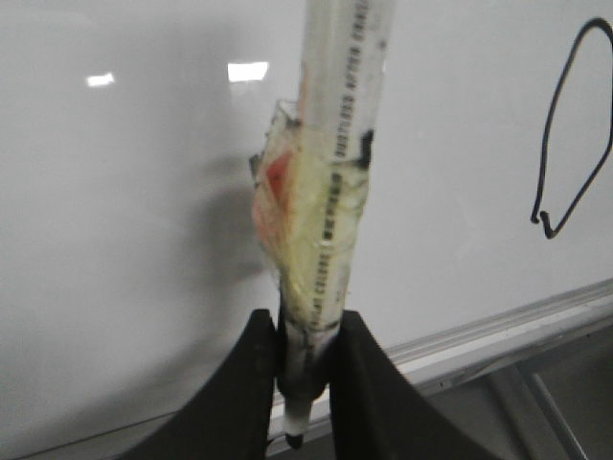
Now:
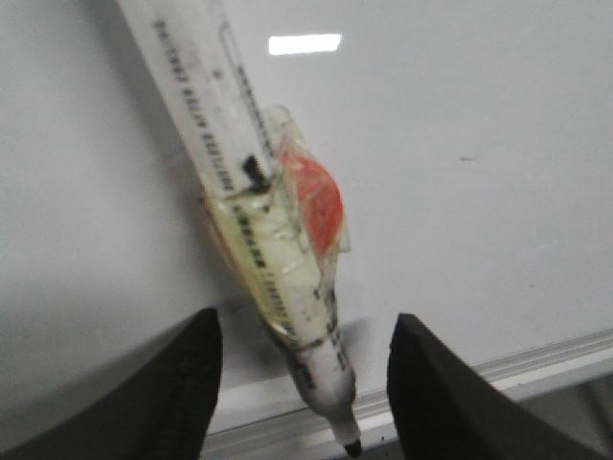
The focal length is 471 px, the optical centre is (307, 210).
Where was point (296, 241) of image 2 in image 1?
moved
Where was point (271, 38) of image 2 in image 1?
out of view
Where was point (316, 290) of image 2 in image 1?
moved
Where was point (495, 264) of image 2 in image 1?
hidden
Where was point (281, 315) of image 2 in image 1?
moved
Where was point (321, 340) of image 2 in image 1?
moved
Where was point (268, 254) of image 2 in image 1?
moved
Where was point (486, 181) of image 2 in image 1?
hidden
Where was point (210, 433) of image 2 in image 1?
on the gripper
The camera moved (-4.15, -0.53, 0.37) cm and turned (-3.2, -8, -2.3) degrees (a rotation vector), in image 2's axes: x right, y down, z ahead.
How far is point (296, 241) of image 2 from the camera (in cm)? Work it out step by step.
Same point in image 1: it moved, so can't triangulate
Estimated depth: about 9.2 cm
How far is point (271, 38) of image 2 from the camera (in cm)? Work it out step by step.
Same point in image 1: out of view, so can't triangulate
Estimated depth: about 10.1 cm
